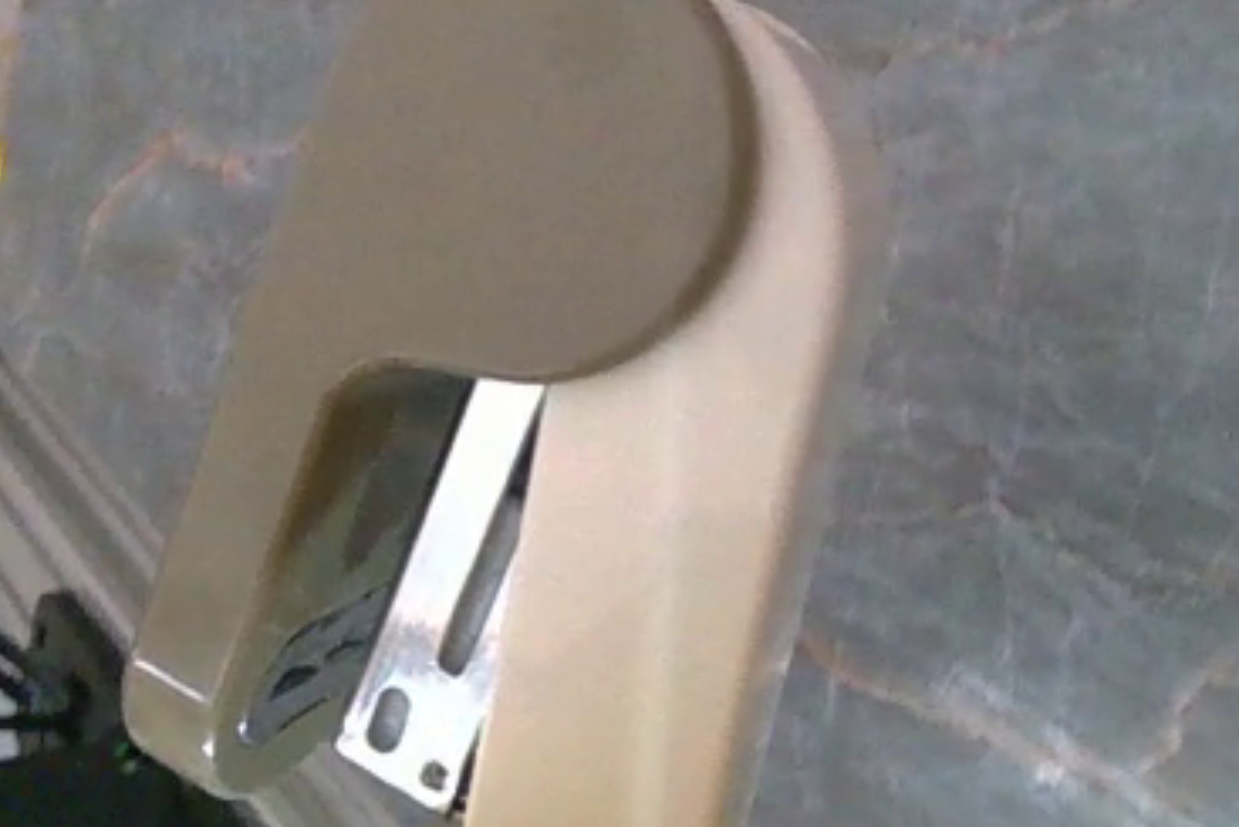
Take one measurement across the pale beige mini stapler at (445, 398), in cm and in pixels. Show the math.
Physical size ≈ 3.6 cm
Endpoints: (238, 333), (817, 516)
Size in pixels = sqrt((817 - 238)^2 + (516 - 333)^2) = 607 px
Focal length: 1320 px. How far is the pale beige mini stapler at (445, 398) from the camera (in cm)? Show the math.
Distance from the camera = focal length * physical size / size in pixels = 1320 * 3.6 / 607 = 7.8 cm
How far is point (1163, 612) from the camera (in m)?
0.19
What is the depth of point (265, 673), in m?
0.09
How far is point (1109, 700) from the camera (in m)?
0.20
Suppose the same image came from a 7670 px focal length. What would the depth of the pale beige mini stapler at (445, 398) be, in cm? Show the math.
Distance from the camera = focal length * physical size / size in pixels = 7670 * 3.6 / 607 = 45.5 cm
